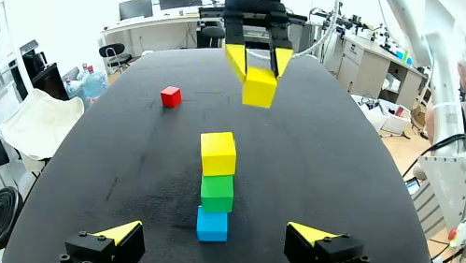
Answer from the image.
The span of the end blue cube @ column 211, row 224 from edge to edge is 1 in.
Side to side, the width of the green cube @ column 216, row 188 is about 1 in.
